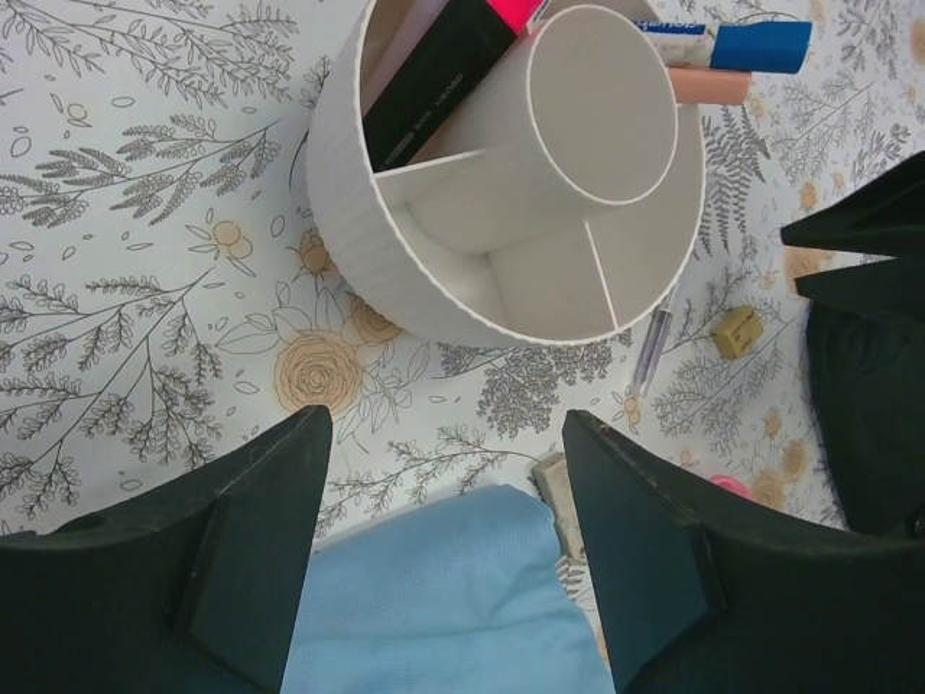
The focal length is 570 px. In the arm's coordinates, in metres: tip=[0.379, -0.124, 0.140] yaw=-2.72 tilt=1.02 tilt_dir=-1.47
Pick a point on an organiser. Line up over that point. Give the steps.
Organiser: at (541, 223)
Going straight down, the gripper lands at: (327, 407)
Error right in the picture ≈ 0.051 m
Error up in the picture ≈ 0.068 m
Picture right, in the arm's axes = (cos(yaw), sin(yaw)) = (cos(-2.72), sin(-2.72)) = (-0.912, -0.409)
Picture up, in the arm's axes = (-sin(yaw), cos(yaw)) = (0.409, -0.912)
Move = error right · picture right + error up · picture up = 0.051 · (-0.912, -0.409) + 0.068 · (0.409, -0.912) = (-0.019, -0.083) m
Goal = tip + move = (0.379, -0.124) + (-0.019, -0.083) = (0.360, -0.207) m
Length of the move = √((-0.019)² + (-0.083)²) = 0.085 m
Lined up to begin with (within 0.02 m)? 0.085 ≥ 0.02, so no
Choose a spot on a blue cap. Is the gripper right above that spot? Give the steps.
Blue cap: at (766, 46)
Going straight down, the gripper lands at: (327, 407)
Error right in the picture ≈ 0.123 m
Error up in the picture ≈ 0.132 m
Picture right, in the arm's axes = (cos(yaw), sin(yaw)) = (cos(-2.72), sin(-2.72)) = (-0.912, -0.409)
Picture up, in the arm's axes = (-sin(yaw), cos(yaw)) = (0.409, -0.912)
Move = error right · picture right + error up · picture up = 0.123 · (-0.912, -0.409) + 0.132 · (0.409, -0.912) = (-0.058, -0.171) m
Goal = tip + move = (0.379, -0.124) + (-0.058, -0.171) = (0.321, -0.295) m
Length of the move = √((-0.058)² + (-0.171)²) = 0.181 m
Lined up (within 0.02 m)? 0.181 ≥ 0.02, so no
